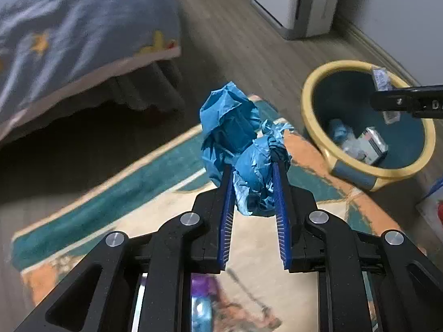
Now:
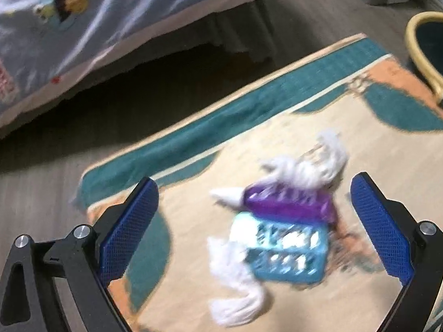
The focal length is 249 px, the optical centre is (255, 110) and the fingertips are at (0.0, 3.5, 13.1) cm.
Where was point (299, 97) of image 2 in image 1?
[182, 174]
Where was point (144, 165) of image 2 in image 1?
[56, 238]
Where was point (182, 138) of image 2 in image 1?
[82, 216]
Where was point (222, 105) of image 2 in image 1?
[113, 183]
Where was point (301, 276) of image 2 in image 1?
out of view
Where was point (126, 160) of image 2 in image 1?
[42, 232]
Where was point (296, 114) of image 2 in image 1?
[179, 193]
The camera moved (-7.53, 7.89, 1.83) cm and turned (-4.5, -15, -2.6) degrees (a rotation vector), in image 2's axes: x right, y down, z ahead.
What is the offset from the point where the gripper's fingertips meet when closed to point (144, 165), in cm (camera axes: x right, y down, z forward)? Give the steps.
Match in image 1: (56, 238)
Lens distortion: too large to triangulate
Depth by eye ≈ 29.3 cm
Right of the camera ≈ -14.4 cm
Down from the camera ≈ 7.1 cm
From the fingertips = (right, down, depth) − fingertips = (-14.4, 7.1, 29.3) − (0.0, 3.5, 13.1) = (-14.4, 3.6, 16.2) cm
Between the fingers? no
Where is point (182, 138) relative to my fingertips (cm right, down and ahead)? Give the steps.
Match in image 1: (82, 216)
Lens distortion: too large to triangulate
Depth by eye ≈ 30.8 cm
Right of the camera ≈ -9.4 cm
Down from the camera ≈ 3.6 cm
From the fingertips = (right, down, depth) − fingertips = (-9.4, 3.6, 30.8) − (0.0, 3.5, 13.1) = (-9.4, 0.1, 17.7) cm
Between the fingers? no
